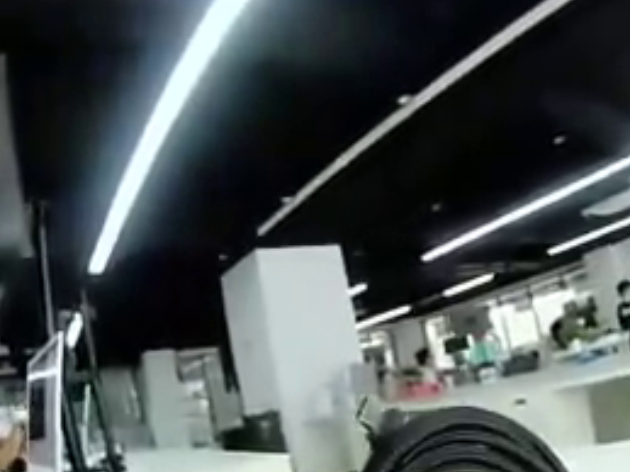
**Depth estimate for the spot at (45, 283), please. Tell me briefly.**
Approximately 0.93 m.

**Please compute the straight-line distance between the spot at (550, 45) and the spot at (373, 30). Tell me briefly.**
They're about 1.16 m apart.

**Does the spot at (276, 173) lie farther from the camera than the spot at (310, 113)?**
yes

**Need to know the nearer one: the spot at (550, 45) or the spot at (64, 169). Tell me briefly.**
It looks like the spot at (550, 45) is nearer.

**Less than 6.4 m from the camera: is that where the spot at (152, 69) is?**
yes

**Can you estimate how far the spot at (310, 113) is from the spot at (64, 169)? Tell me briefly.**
Straight line: 1.82 m.

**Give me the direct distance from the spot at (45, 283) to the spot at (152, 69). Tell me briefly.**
The distance is about 2.06 m.

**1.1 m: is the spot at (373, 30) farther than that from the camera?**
yes

